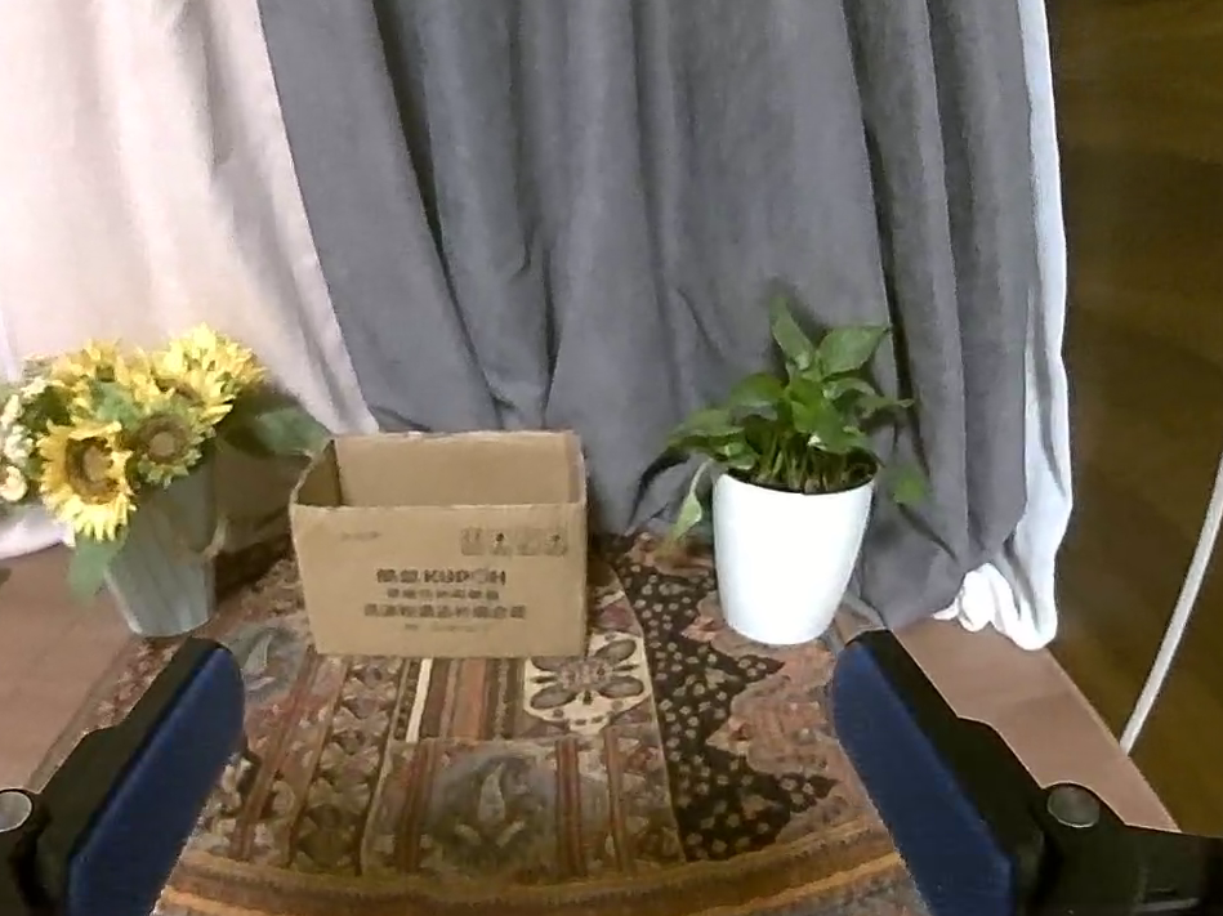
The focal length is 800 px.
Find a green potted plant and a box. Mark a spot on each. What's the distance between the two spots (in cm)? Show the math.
Green potted plant: pixel (754, 450), depth: about 62.1 cm
Box: pixel (425, 544), depth: about 59.6 cm
Difference in the image plane: about 26.8 cm
Depth difference = 62.1 - 59.6 = 2.5 cm
Straight-line distance = sqrt(difference in the image plane^2 + depth difference^2) = sqrt(26.8^2 + 2.5^2) = 26.9 cm
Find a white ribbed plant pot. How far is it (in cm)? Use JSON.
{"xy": [782, 549], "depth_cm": 60.1}
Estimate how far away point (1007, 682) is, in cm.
55.6
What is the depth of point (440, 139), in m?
0.651
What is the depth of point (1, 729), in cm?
51.7
